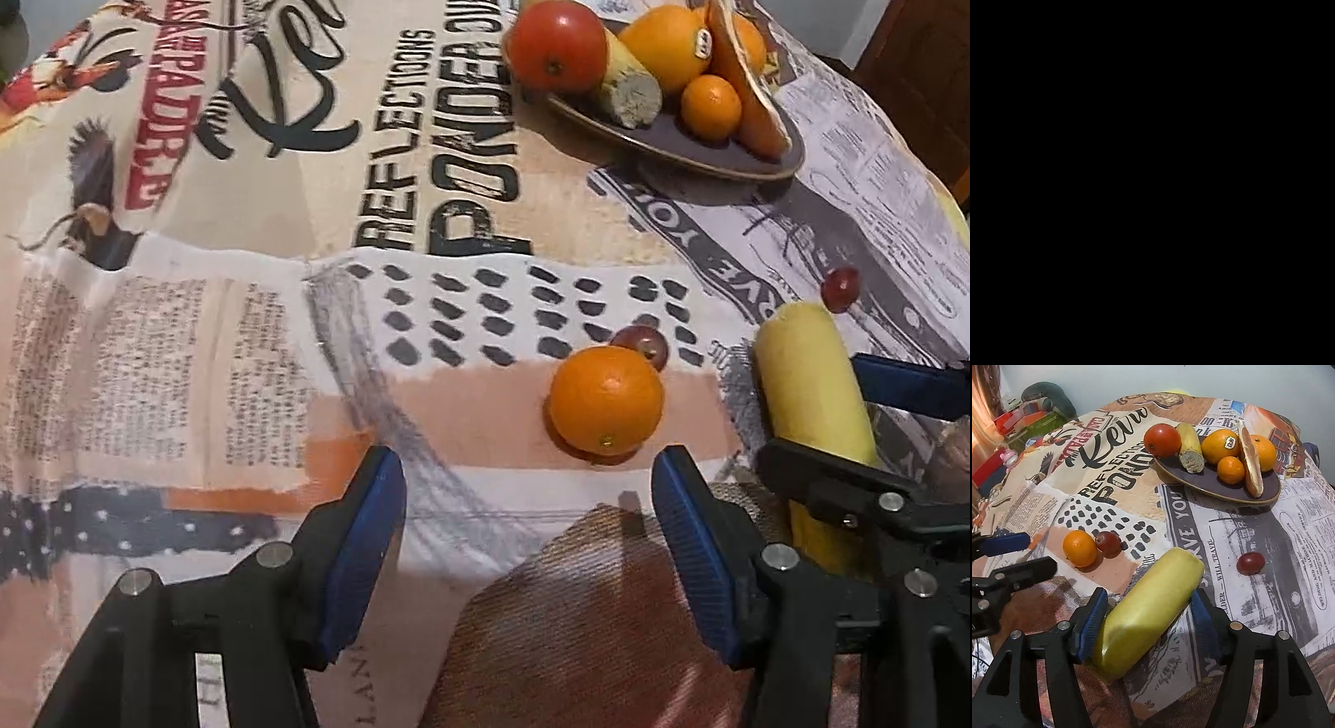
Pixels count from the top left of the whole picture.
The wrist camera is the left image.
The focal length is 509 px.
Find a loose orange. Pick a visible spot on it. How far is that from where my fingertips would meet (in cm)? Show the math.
Where the fingertips would meet: at (529, 457), depth ≈ 13.1 cm
Loose orange: at (606, 401), depth ≈ 13.7 cm
Ahead = object depth - fingertip depth = 13.7 - 13.1 = 0.6 cm
Right of the fingertips ≈ 2.1 cm
Down from the fingertips ≈ -1.4 cm
Straight-line distance = √(ahead² + right² + down²) = √(0.6² + 2.1² + (-1.4)²) = 2.6 cm
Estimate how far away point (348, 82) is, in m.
0.248
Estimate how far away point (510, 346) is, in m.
0.171
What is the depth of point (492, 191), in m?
0.213
